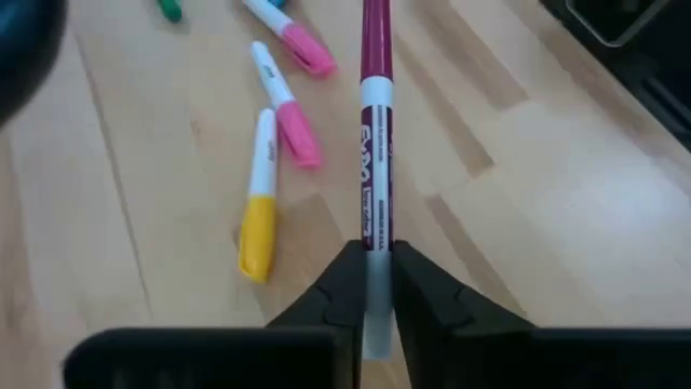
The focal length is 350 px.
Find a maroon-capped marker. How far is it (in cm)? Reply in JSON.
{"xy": [378, 74], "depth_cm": 11.3}
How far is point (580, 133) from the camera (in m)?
0.19
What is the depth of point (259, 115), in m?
0.19
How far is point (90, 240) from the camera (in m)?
0.16
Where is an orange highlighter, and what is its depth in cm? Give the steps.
Position in the image: (257, 236)
Endpoints: (249, 194), (275, 197)
Apparent size = sqrt((275 - 249)**2 + (197 - 194)**2) = 26 px
True size ~ 1.2 cm
Distance from the camera = focal length * true size / apparent size = 350 * 1.2 / 26 = 16.2 cm
